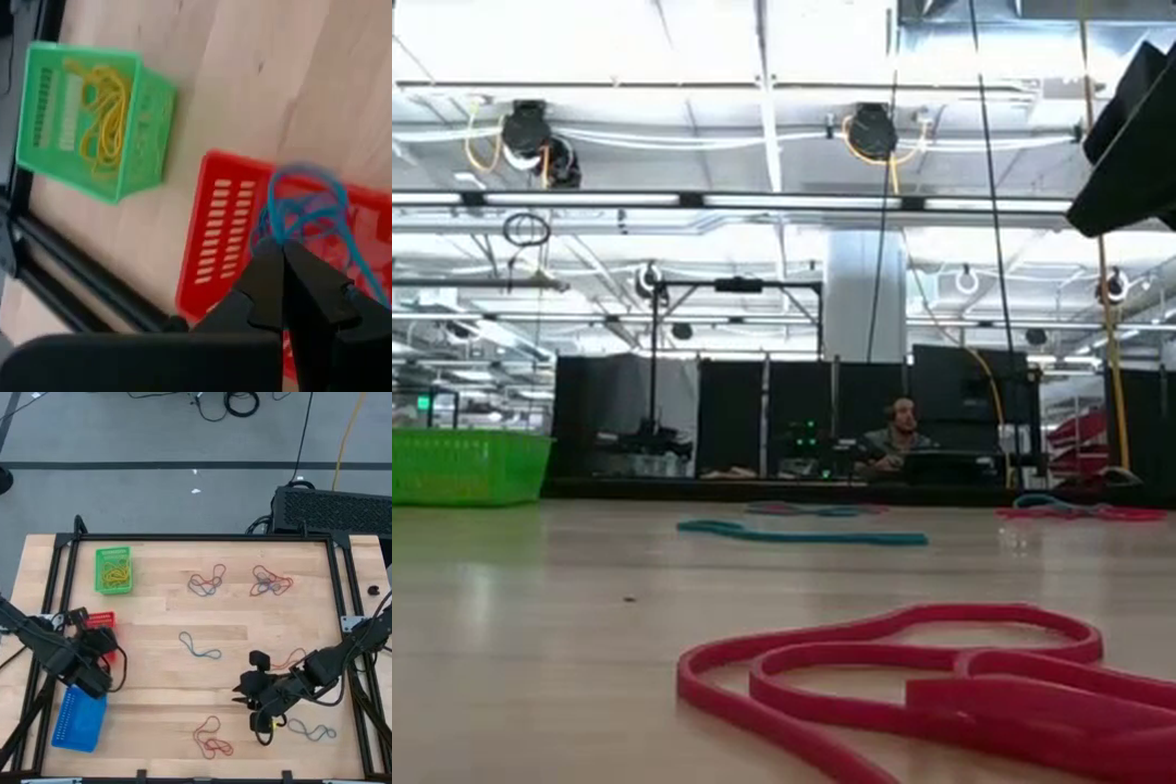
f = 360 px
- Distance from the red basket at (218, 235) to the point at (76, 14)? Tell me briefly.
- ~28.8 cm
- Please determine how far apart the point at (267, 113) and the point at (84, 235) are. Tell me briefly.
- That's roughly 23.8 cm.
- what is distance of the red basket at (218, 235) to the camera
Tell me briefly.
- 25.1 cm from the camera.
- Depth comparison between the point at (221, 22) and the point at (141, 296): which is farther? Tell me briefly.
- the point at (141, 296)
